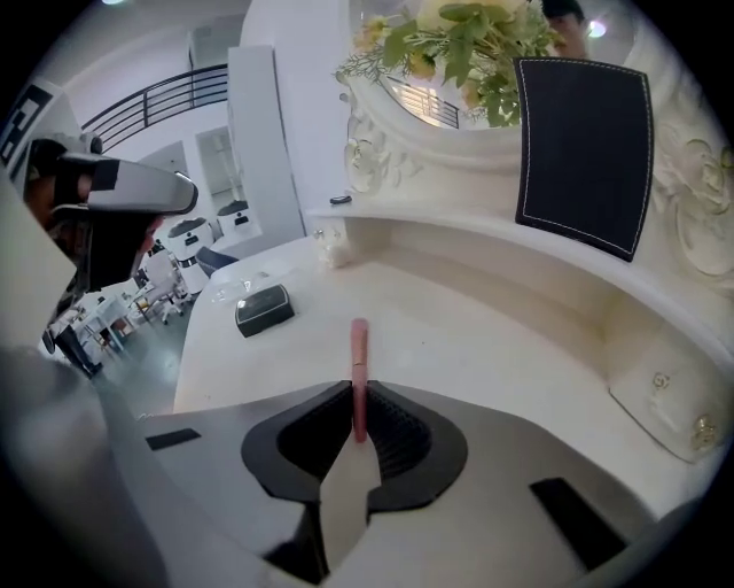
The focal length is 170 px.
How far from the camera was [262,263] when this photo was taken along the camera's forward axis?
1.250 ft

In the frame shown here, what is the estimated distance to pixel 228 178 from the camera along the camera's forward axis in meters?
2.43

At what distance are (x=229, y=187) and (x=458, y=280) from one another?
13.508ft

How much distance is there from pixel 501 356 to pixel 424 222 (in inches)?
5.41

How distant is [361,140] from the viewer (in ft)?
0.95

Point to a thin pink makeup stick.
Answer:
(358, 365)

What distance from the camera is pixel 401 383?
11.2cm

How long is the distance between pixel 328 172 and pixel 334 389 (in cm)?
65.6

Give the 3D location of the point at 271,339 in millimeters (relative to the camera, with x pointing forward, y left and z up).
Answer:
(164, 97, -45)

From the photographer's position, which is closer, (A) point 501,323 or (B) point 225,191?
(A) point 501,323

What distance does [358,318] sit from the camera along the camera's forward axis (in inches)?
6.87

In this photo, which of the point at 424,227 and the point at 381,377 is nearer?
the point at 381,377

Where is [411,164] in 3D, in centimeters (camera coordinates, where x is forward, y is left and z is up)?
(24.9, -7.9, 22.3)

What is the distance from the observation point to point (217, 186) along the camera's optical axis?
2.38 m

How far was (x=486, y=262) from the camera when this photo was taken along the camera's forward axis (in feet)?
0.70

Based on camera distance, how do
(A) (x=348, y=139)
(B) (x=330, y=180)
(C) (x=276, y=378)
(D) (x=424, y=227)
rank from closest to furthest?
(C) (x=276, y=378) < (D) (x=424, y=227) < (A) (x=348, y=139) < (B) (x=330, y=180)

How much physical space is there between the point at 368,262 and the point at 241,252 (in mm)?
885

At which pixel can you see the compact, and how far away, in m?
(265, 307), 0.180 m

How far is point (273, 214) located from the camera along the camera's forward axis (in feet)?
2.75
